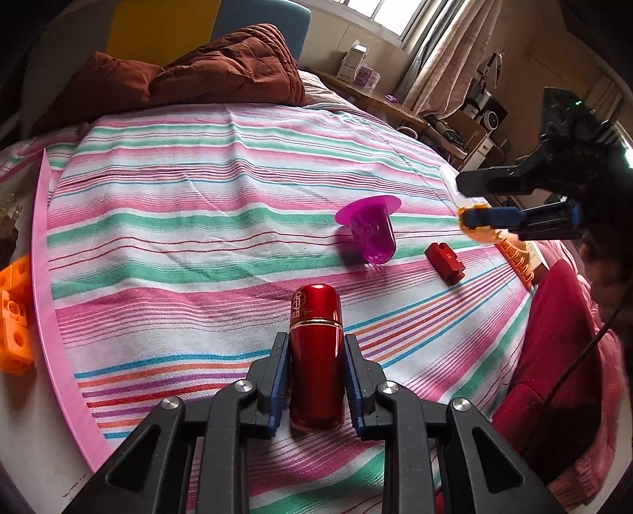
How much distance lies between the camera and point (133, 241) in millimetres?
118

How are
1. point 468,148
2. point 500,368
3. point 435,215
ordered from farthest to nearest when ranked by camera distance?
point 468,148, point 435,215, point 500,368

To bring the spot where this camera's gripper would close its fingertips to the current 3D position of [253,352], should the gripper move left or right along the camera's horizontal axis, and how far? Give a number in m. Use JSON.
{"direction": "left", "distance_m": 0.030}

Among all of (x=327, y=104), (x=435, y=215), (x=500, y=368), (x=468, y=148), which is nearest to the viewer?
(x=500, y=368)

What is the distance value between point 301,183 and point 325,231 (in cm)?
7.0

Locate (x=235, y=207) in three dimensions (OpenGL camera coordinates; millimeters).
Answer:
(-60, 53, -174)

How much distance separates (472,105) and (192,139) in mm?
2459

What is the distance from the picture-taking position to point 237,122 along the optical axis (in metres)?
0.27

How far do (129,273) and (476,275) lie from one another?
0.34 metres

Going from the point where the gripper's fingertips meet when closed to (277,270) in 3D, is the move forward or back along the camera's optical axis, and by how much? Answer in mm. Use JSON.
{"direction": "forward", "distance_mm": 21}

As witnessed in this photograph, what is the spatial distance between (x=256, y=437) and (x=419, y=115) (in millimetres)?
1861

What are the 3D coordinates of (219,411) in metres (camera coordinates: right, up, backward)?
(-0.029, -0.042, -0.063)

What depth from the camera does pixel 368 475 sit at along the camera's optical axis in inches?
3.50

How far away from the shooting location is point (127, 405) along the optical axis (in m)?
0.07

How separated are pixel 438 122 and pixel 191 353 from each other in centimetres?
187.2

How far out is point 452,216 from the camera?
336 millimetres

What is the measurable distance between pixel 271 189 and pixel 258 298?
4.38 inches

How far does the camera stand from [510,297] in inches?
10.41

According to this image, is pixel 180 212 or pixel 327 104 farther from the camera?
pixel 327 104

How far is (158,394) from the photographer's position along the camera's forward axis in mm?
80

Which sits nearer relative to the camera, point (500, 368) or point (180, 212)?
point (180, 212)

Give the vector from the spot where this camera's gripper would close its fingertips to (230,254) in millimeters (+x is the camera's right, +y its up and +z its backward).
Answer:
(-52, 48, -16)

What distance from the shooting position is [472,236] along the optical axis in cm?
17.9

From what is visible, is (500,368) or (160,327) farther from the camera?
(500,368)

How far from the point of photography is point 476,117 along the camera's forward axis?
4.861 feet

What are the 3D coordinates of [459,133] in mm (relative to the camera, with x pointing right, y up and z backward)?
(1193, 1178, -1475)

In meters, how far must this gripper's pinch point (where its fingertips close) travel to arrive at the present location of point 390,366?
0.05
